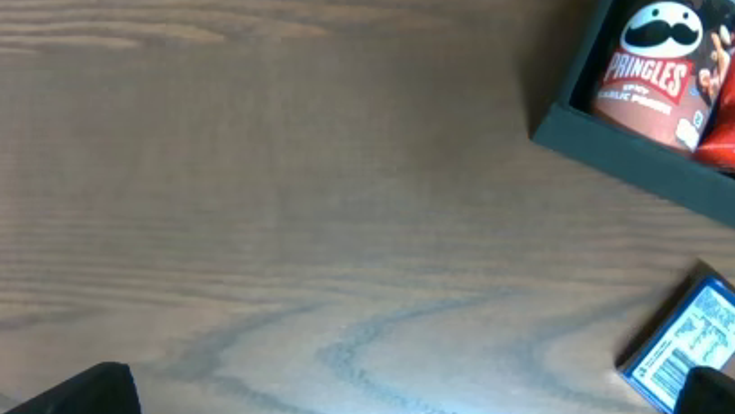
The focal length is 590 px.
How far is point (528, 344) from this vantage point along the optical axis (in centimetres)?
35.7

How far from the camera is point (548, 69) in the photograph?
377mm

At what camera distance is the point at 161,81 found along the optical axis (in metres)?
0.410

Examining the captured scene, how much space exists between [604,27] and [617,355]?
0.201 m

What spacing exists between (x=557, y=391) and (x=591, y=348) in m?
0.033

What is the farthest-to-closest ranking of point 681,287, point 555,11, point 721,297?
point 555,11, point 681,287, point 721,297

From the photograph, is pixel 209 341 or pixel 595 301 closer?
pixel 595 301

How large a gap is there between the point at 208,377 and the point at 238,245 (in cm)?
8.5

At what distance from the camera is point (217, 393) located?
37.7 centimetres

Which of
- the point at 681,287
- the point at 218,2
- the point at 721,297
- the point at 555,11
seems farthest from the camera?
the point at 218,2

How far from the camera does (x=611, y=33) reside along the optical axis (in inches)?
13.08

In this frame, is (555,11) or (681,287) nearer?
(681,287)

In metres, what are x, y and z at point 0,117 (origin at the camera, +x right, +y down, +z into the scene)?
(-0.257, -0.063, 0.422)

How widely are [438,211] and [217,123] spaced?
161mm

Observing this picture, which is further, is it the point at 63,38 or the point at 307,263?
the point at 63,38

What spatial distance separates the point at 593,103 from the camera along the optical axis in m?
0.316

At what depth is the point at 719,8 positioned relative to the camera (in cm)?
30.1

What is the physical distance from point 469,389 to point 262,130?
0.701 ft

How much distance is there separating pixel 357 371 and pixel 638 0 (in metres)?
0.275

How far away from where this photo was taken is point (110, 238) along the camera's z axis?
40.0 cm

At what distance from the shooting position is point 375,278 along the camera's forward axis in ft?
1.227

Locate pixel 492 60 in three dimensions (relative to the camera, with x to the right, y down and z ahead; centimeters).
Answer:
(8.4, -9.8, 38.2)

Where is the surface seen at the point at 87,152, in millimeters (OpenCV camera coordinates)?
(-191, -38, 410)
